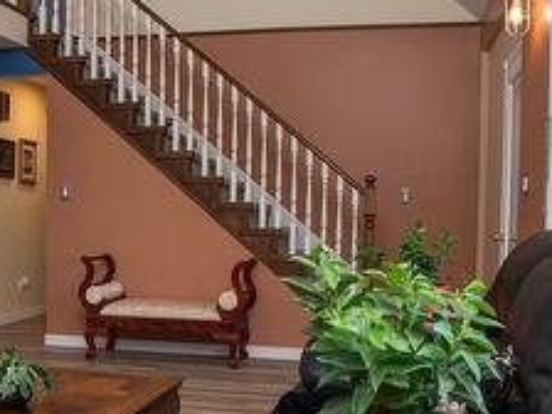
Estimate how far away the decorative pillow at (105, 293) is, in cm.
604.7
